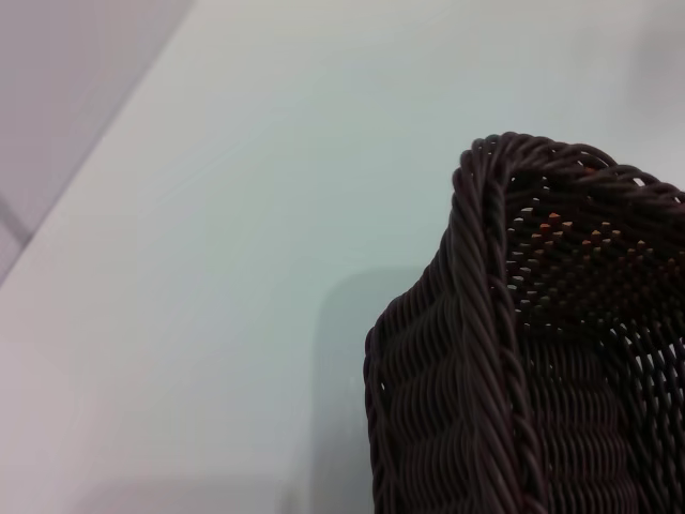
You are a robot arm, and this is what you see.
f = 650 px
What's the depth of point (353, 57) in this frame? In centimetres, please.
46.1 cm.
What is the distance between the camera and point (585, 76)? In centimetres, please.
50.4 cm.
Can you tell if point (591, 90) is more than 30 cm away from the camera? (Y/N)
Y.
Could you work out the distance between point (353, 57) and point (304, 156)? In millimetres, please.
94 mm.
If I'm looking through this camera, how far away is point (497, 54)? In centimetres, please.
49.3 cm.
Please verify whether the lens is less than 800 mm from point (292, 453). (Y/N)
Y.
